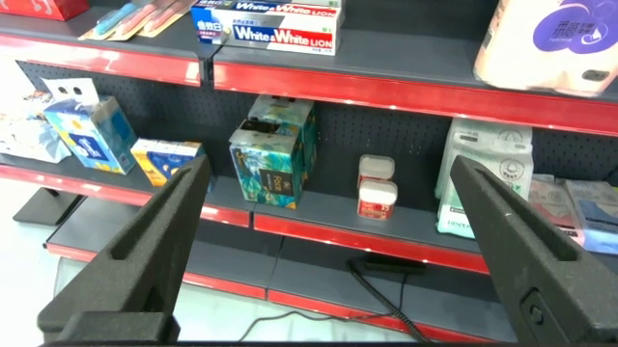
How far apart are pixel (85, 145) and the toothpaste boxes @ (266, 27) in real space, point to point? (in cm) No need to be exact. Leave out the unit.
57
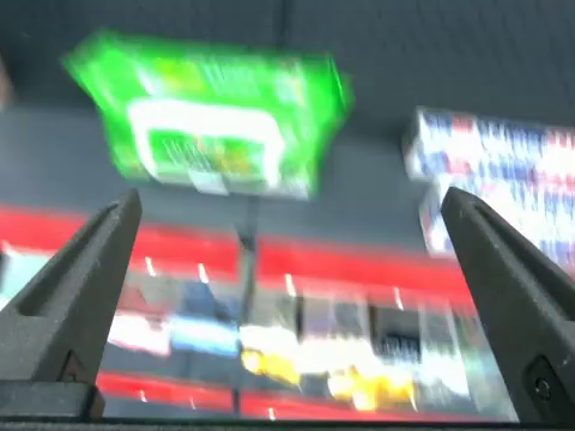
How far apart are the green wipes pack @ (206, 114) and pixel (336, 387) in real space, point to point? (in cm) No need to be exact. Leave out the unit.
52
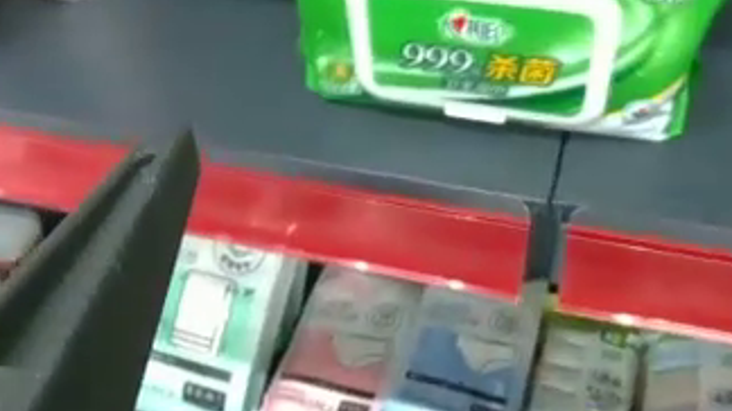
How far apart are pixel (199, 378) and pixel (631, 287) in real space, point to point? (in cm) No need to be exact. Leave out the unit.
49
